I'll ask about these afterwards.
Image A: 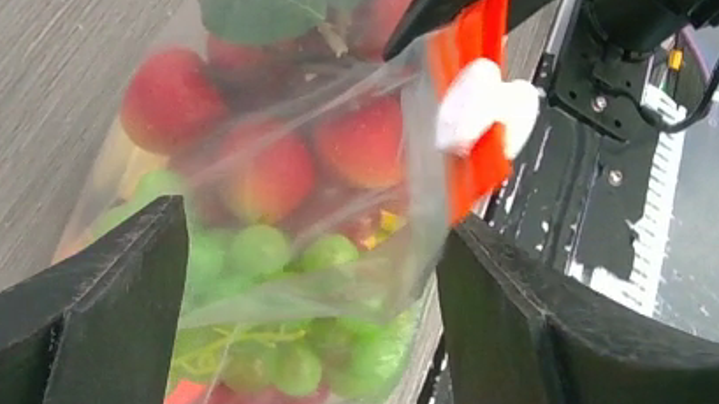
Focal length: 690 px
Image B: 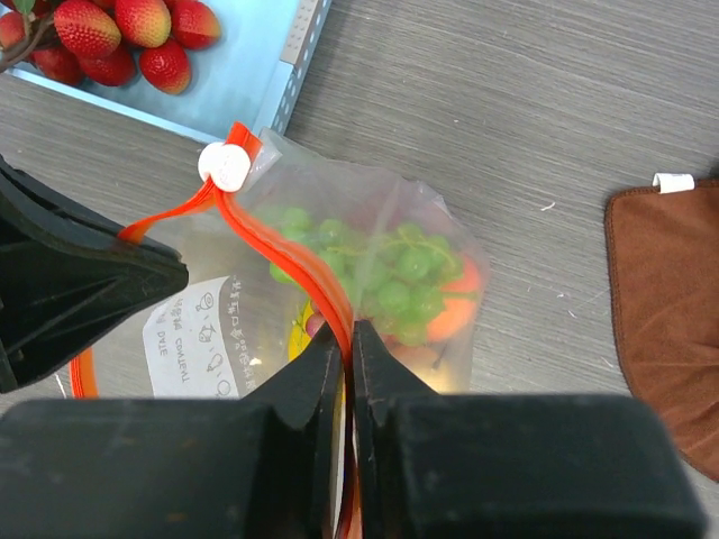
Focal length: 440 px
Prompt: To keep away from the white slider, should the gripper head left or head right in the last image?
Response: right

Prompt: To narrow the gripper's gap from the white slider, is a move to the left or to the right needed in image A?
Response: right

